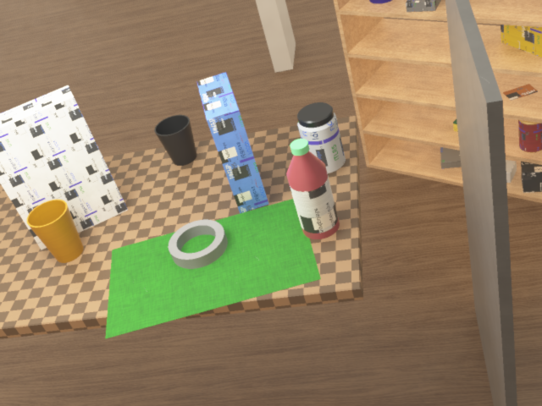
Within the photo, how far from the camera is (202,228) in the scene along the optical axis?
1325mm

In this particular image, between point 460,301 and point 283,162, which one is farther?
point 460,301

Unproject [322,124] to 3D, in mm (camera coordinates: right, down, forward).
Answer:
(97, -148, 1316)

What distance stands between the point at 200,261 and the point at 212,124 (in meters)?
0.246

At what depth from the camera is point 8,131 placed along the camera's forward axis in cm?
127.6

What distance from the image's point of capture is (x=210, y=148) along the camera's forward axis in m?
1.570

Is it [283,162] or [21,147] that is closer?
[21,147]

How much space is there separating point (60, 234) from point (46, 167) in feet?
0.440

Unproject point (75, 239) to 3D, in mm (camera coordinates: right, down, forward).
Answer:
(-380, 72, 1360)

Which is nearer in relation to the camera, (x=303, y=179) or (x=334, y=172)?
(x=303, y=179)

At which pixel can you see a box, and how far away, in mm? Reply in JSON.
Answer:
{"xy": [232, 142], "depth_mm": 1262}

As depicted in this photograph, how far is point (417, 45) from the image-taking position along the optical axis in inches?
85.16

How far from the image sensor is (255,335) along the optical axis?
2.025 meters

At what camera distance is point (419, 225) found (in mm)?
2214

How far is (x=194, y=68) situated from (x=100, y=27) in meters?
1.084

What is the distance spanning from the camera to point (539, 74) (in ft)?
6.182

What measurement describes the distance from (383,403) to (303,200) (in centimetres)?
78.3

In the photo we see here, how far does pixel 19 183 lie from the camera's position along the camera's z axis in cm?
133.6
